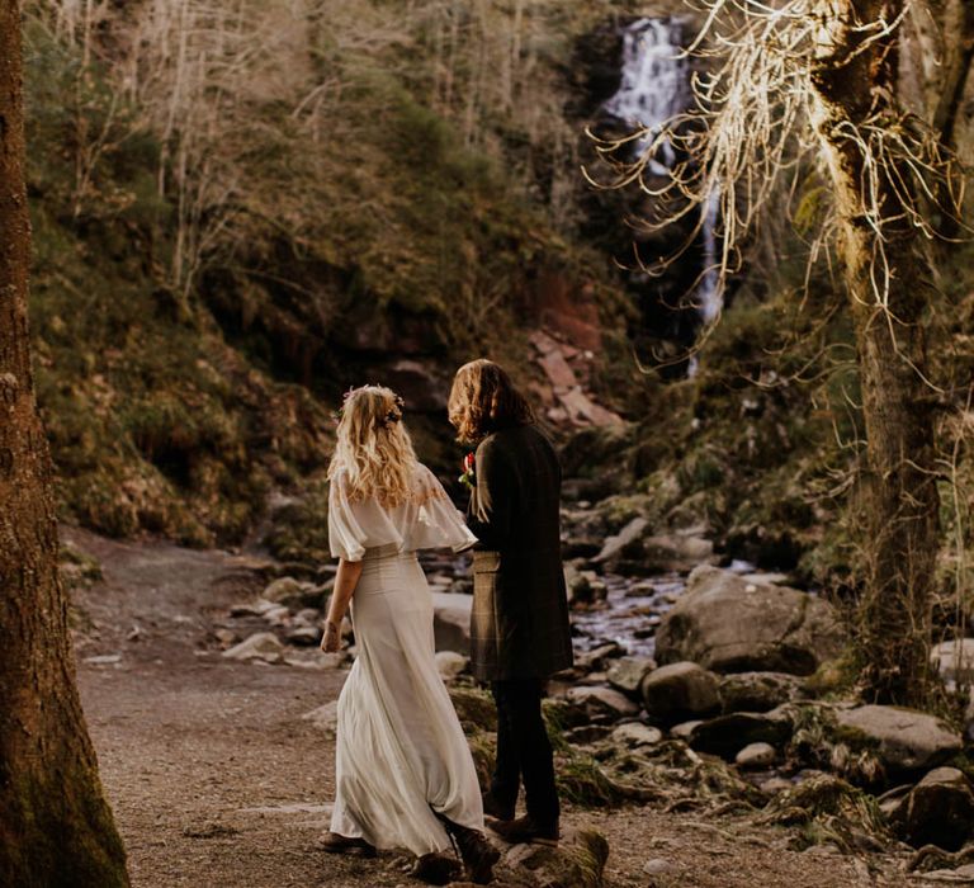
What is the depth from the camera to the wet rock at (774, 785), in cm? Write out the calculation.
Opposite edges: (762, 794), (790, 779)
Actual span across the line of sight ≈ 21.7 cm
Apparent span = sqrt((790 - 762)^2 + (794 - 779)^2) = 32 px
Focal length ≈ 1100 px
Distance = focal length * actual span / apparent span = 1100 * 21.7 / 32 = 745.9 cm
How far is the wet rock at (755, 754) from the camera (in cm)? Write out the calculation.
Opposite edges: (734, 757), (776, 754)
Actual span across the line of sight ≈ 31.0 cm
Apparent span = sqrt((776 - 734)^2 + (757 - 754)^2) = 42 px
Distance = focal length * actual span / apparent span = 1100 * 31.0 / 42 = 811.9 cm
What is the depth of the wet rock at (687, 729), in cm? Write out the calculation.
Opposite edges: (670, 735), (704, 722)
Actual span across the line of sight ≈ 28.9 cm
Apparent span = sqrt((704 - 670)^2 + (735 - 722)^2) = 36 px
Distance = focal length * actual span / apparent span = 1100 * 28.9 / 36 = 883.1 cm
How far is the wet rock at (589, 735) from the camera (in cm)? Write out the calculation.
Opposite edges: (565, 738), (612, 730)
Actual span across the line of sight ≈ 38.5 cm
Apparent span = sqrt((612 - 565)^2 + (738 - 730)^2) = 48 px
Distance = focal length * actual span / apparent span = 1100 * 38.5 / 48 = 882.3 cm
